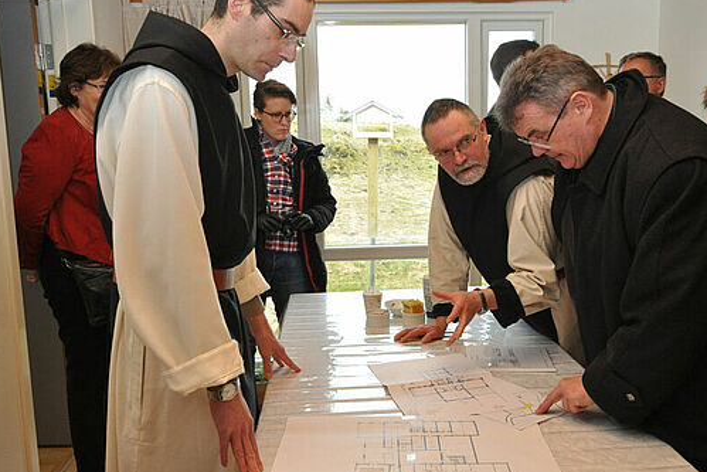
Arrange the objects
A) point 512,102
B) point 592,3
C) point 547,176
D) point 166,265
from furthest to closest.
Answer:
point 592,3
point 547,176
point 512,102
point 166,265

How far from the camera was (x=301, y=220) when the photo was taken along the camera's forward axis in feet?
10.1

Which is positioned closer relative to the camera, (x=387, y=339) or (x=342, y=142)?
(x=387, y=339)

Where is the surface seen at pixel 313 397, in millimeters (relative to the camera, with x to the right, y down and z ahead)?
(-89, 363, 1482)

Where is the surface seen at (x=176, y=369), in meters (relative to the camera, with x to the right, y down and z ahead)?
(-0.31, 0.24, 1.18)

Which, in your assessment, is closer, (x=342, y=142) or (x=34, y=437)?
(x=34, y=437)

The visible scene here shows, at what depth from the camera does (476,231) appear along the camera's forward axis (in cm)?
205

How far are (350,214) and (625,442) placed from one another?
3180 millimetres

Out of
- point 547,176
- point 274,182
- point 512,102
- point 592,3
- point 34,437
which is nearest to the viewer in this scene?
point 512,102

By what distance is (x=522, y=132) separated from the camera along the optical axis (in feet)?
4.79

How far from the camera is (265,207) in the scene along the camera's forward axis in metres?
3.12

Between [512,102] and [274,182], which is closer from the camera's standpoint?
[512,102]

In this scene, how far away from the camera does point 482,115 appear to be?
13.7 ft

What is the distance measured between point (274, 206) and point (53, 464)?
1515mm

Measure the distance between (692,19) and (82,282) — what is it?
3.53m

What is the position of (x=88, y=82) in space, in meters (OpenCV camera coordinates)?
(-0.97, -0.56, 2.43)

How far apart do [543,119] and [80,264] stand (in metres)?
1.80

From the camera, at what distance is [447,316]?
1889mm

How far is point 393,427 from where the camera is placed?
130 cm

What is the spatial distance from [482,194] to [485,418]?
2.79 ft

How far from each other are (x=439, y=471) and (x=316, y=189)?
7.43 feet

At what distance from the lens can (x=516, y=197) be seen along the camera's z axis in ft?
6.18

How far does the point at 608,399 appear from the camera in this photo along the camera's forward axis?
1218 millimetres
